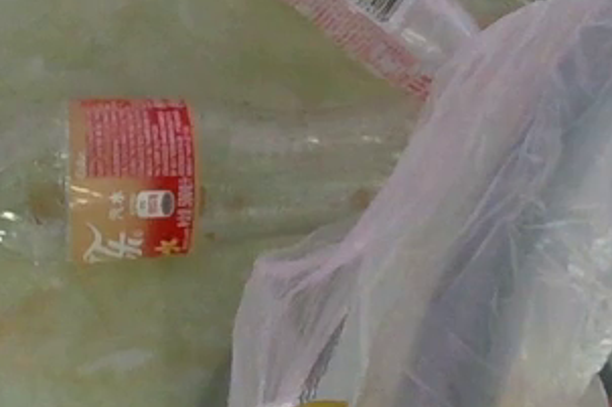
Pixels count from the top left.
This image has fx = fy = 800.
In this wrist photo, which way must the red label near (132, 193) be shifted sideways to sit at the horizontal centre?
Right

Does the red label span more than 6 centimetres in width? Return a boolean.
False

